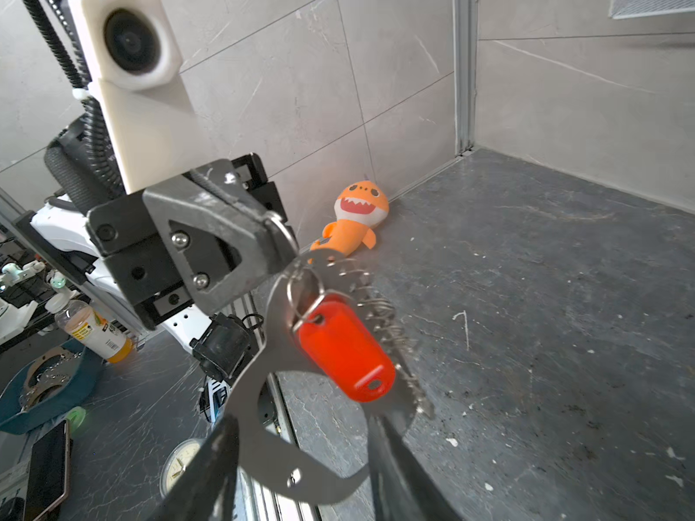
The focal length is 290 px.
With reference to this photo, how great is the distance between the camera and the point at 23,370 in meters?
0.616

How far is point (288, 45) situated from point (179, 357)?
66.4 cm

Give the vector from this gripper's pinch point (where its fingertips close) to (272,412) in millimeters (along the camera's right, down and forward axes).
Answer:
(-112, 186, 378)

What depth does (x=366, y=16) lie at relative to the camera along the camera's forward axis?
63.1 centimetres

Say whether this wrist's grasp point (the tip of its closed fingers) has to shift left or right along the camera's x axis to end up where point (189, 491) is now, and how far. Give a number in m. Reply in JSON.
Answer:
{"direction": "left", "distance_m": 0.019}

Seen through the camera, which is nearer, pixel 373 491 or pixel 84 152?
pixel 373 491

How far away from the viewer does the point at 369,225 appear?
0.683 meters

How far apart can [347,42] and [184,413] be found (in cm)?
78.1

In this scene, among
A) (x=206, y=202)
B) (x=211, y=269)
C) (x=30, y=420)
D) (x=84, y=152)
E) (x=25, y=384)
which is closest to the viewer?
(x=206, y=202)

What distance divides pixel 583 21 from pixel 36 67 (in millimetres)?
925

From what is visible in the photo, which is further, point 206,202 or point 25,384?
point 25,384

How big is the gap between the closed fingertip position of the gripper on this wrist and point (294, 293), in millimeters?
40

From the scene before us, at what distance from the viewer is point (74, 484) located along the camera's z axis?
1.502 ft

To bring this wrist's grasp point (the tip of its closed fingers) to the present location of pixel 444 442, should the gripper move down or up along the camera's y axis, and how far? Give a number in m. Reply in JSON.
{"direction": "down", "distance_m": 0.170}

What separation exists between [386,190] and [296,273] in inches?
31.96

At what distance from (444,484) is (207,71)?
73.0 centimetres

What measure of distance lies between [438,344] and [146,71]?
19.19 inches

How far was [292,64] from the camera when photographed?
60.3cm

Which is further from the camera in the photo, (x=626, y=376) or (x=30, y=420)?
(x=30, y=420)

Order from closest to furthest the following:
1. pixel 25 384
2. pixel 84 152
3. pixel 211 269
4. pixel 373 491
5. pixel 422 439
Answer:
pixel 373 491, pixel 211 269, pixel 84 152, pixel 422 439, pixel 25 384

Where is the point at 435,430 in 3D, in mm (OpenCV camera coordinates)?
(113, 213, 414)

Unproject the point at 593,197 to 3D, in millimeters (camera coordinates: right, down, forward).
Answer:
(450, -110, 625)

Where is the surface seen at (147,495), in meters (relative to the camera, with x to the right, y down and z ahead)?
(-0.320, 0.353, 0.423)

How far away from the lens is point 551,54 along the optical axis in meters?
0.632

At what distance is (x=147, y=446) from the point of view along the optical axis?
0.477 metres

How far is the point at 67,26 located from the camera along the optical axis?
102mm

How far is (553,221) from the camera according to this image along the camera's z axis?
2.009 feet
